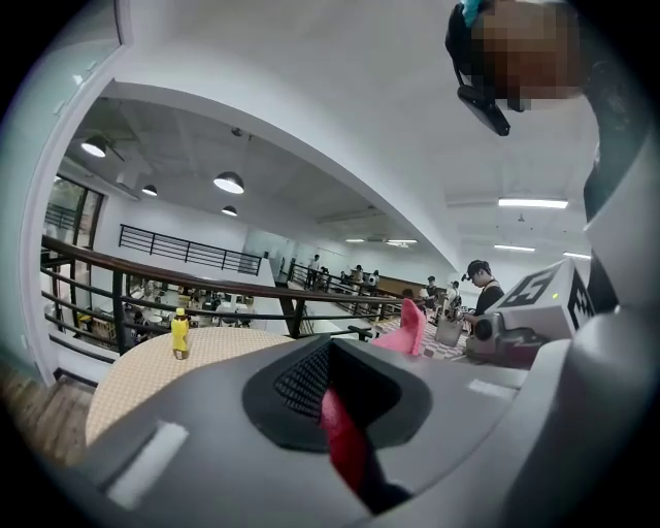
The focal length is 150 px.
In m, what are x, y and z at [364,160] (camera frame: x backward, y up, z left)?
(-1.508, 1.097, -0.361)

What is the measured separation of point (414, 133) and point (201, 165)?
18.437ft

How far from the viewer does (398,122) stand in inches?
67.43

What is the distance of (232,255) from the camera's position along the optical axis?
18.231 feet

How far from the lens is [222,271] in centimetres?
528.7

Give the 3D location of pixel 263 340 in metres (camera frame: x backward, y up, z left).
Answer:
(-0.762, -0.447, 0.377)

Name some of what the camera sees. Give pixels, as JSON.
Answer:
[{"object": "yellow bottle", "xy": [179, 334]}, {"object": "cloth", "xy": [345, 443]}]

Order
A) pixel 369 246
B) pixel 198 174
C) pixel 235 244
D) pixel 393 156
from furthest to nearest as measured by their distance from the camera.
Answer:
1. pixel 369 246
2. pixel 235 244
3. pixel 198 174
4. pixel 393 156

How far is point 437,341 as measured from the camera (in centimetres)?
120.3

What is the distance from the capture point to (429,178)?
2.549 m

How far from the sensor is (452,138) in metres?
1.687

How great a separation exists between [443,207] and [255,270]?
22.531ft

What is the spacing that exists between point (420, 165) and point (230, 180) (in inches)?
125.11

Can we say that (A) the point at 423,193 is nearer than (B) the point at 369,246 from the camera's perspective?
Yes

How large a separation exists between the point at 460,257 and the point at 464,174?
4.252 meters

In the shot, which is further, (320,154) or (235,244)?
(235,244)

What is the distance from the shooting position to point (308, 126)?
3.561ft

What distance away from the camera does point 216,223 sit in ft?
16.430
